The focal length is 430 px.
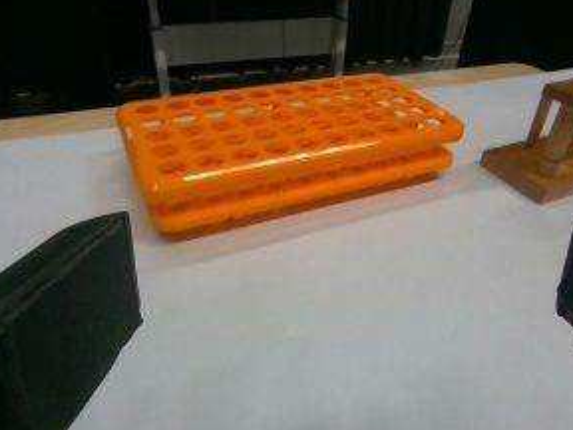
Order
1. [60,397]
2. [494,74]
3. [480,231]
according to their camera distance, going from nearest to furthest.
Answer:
1. [60,397]
2. [480,231]
3. [494,74]

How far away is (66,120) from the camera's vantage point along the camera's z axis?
0.465m

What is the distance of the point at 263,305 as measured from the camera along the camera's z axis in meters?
0.242

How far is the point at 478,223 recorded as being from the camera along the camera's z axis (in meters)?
0.308

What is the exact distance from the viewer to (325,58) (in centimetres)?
236.1

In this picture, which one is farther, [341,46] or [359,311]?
[341,46]

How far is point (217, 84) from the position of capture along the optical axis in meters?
2.148

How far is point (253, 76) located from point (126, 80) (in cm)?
62.4

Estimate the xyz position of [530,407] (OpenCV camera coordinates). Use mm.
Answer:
(114, 89, 195)

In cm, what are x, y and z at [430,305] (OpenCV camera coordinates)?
(8.3, 5.2, 24.4)

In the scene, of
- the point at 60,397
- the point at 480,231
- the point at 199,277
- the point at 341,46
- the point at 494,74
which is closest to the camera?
the point at 60,397

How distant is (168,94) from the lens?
172.6cm

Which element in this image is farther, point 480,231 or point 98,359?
point 480,231

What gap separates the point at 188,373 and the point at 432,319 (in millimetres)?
132

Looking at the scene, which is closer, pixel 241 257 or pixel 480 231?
pixel 241 257

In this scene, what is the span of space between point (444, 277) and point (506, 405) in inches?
3.28

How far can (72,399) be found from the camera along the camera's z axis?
0.071m

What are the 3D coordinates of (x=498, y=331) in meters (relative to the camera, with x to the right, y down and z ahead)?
(0.116, 0.064, 0.230)

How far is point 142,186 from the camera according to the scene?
25.4cm

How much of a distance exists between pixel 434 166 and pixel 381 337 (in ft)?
0.542

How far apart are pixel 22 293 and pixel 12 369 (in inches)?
0.40

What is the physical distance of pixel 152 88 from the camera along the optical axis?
2.091m

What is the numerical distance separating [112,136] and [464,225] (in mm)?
312
